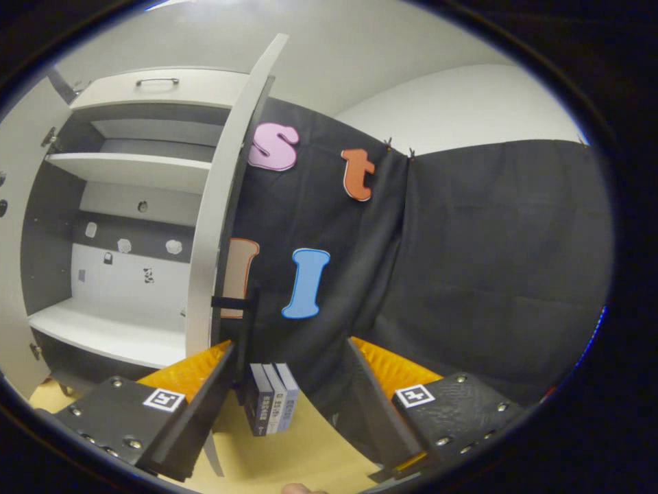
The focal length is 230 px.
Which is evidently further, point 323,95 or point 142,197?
point 323,95

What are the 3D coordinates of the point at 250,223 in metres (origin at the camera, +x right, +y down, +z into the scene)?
(-0.263, -0.093, 0.704)

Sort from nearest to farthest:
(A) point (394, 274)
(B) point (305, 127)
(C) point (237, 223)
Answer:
(C) point (237, 223), (B) point (305, 127), (A) point (394, 274)

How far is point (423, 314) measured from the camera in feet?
2.72

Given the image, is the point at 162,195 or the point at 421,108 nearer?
the point at 162,195

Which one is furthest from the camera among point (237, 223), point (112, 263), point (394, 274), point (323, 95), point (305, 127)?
point (323, 95)

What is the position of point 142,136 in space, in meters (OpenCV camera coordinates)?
(-0.519, -0.385, 0.388)

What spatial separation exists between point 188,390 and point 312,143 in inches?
36.72

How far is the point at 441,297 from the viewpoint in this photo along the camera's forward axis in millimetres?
791

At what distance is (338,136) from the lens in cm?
88.1

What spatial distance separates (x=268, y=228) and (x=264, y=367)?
1.699 ft

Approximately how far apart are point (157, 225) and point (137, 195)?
0.410 feet

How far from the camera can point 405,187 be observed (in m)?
1.03

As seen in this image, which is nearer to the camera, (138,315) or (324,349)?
(138,315)

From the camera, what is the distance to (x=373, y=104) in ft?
5.22

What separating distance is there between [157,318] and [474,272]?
3.541ft

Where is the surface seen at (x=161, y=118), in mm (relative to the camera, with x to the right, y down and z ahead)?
(-373, -361, 321)

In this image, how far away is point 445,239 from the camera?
83.1 centimetres

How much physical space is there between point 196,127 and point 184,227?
31.7 cm

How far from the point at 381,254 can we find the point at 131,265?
0.94 meters

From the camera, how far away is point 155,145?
1.440ft

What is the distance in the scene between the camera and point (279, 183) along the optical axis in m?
0.75

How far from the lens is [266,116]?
716mm
